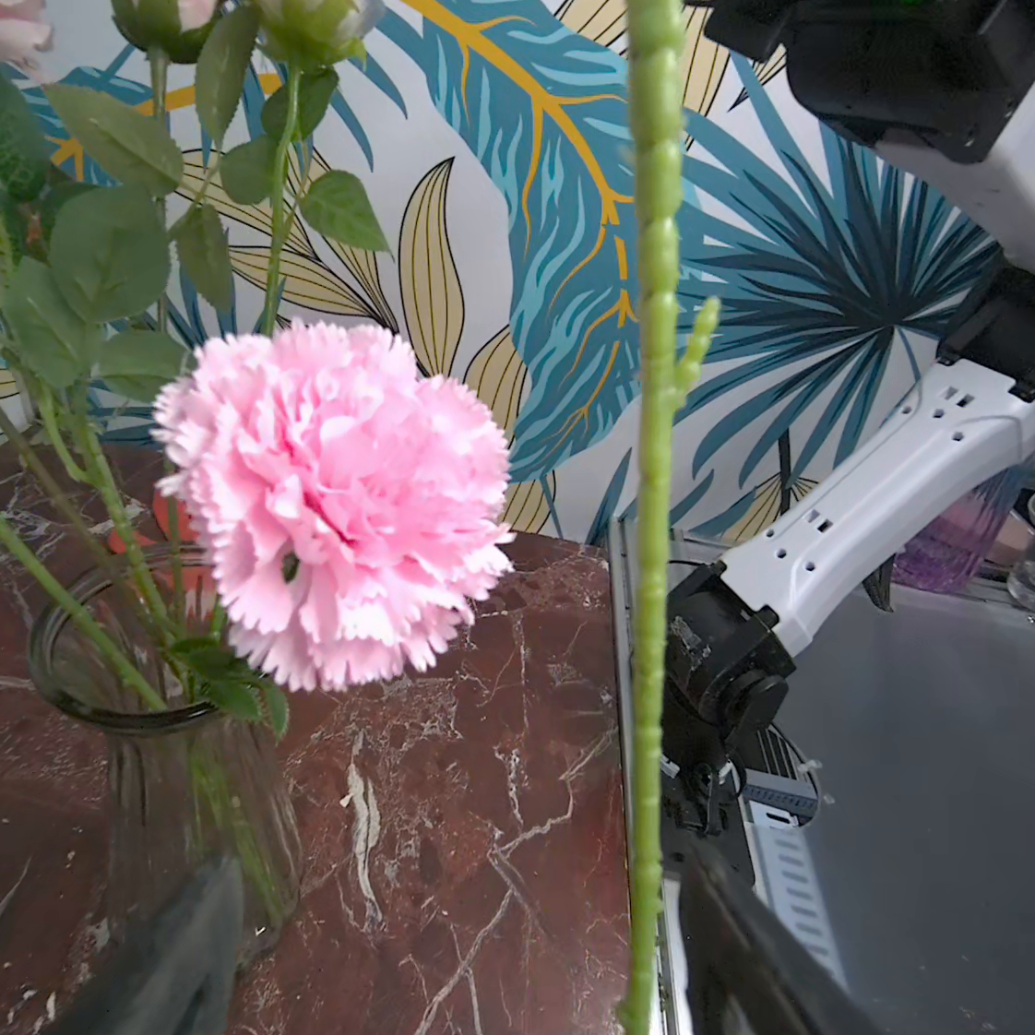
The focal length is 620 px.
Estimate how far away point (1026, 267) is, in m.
0.342
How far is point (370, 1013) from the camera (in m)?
0.339
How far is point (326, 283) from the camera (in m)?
0.678
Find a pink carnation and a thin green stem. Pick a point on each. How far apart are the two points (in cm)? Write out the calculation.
Pink carnation: pixel (338, 481), depth ≈ 11.4 cm
Thin green stem: pixel (294, 74), depth ≈ 28.2 cm
Gap in the image plane ≈ 19.1 cm
Depth gap = 28.2 − 11.4 = 16.8 cm
Straight-line distance = √(gap in the image plane² + depth gap²) = √(19.1² + 16.8²) = 25.4 cm
